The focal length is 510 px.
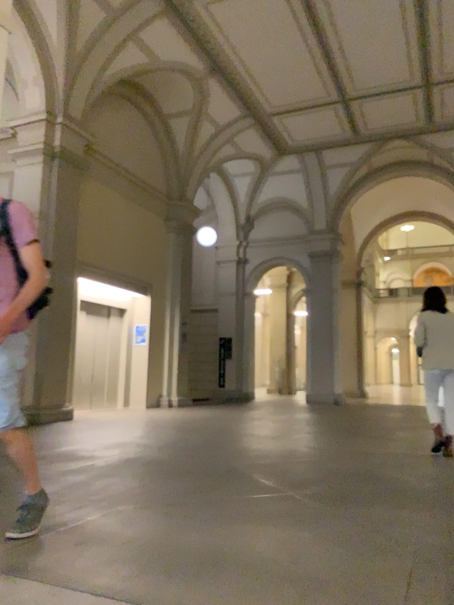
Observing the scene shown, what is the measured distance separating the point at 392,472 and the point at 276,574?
87.2 inches

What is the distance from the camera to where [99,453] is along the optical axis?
14.5ft

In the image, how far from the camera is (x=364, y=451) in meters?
4.75

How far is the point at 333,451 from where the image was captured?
4.75 m

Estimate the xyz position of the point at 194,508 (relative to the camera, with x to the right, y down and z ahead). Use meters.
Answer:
(-0.19, 1.18, 2.89)

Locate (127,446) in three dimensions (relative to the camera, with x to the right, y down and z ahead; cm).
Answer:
(-94, 137, 479)

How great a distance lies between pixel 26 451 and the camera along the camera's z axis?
2389 millimetres

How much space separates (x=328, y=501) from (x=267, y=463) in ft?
3.79

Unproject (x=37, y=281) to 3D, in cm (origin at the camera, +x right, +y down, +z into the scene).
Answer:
(-88, -9, 235)

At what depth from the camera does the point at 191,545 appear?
2.29 metres

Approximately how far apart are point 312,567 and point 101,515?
1204 millimetres

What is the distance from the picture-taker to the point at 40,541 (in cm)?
232

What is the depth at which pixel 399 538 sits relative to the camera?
2.44 m

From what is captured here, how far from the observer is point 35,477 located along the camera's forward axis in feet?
8.19

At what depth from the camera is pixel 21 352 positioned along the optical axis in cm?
227
